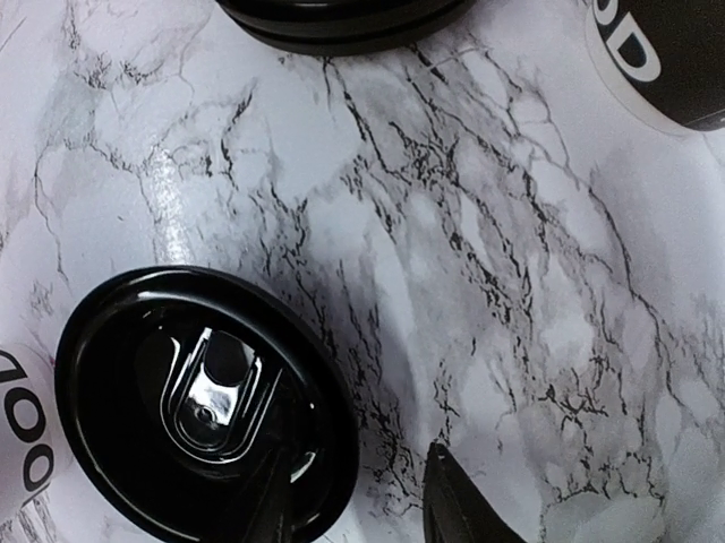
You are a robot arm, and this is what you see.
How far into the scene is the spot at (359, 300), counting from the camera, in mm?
The camera is separated from the spot at (359, 300) by 108 mm.
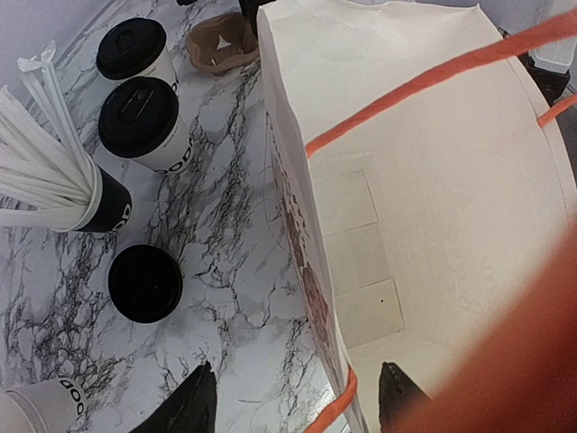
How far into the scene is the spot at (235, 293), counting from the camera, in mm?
The camera is separated from the spot at (235, 293) by 345 mm.
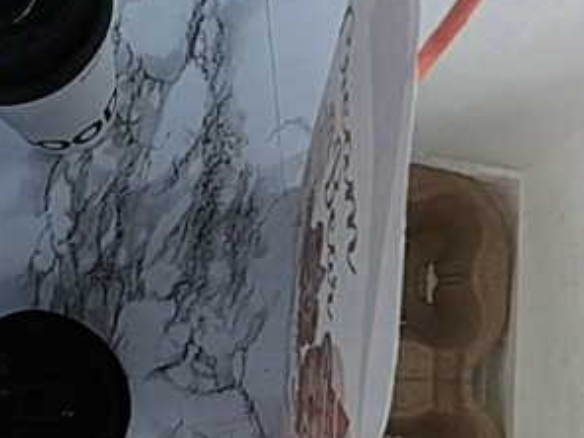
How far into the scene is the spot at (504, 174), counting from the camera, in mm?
The camera is separated from the spot at (504, 174) by 340 mm.
